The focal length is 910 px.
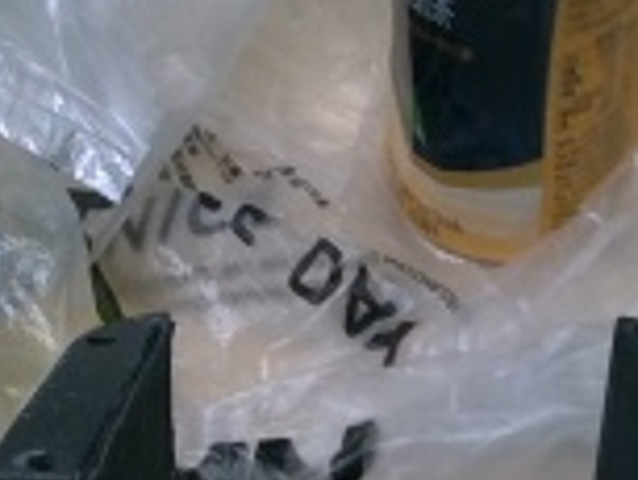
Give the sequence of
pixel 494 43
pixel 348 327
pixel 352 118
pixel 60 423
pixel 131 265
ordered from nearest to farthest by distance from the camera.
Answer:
pixel 60 423
pixel 494 43
pixel 348 327
pixel 131 265
pixel 352 118

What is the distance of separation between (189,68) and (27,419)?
129 millimetres

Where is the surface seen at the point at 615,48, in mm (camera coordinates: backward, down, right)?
(-176, -36, 56)

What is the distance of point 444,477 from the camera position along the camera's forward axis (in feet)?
0.53

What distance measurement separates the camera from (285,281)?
0.20 metres

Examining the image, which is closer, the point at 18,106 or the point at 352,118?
the point at 18,106

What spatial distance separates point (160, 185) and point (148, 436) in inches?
4.99

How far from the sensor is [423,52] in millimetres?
182

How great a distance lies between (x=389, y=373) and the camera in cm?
18.3

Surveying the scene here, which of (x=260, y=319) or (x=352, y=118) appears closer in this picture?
(x=260, y=319)

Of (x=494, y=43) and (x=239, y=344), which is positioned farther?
(x=239, y=344)

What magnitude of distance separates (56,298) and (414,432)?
0.233 ft

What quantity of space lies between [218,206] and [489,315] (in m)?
0.07

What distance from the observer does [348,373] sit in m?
0.18

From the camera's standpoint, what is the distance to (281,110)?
9.80 inches

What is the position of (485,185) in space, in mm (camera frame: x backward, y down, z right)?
(-194, -11, 35)

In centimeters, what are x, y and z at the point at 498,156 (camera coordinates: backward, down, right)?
(-18.8, -1.7, 3.7)

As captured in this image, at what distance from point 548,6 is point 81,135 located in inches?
3.46

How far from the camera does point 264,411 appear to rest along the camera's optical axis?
0.18 m

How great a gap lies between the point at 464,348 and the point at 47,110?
3.69 inches

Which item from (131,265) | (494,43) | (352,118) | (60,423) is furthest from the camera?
(352,118)

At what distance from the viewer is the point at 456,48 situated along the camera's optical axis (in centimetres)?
17.4

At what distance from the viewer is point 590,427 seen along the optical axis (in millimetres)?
161
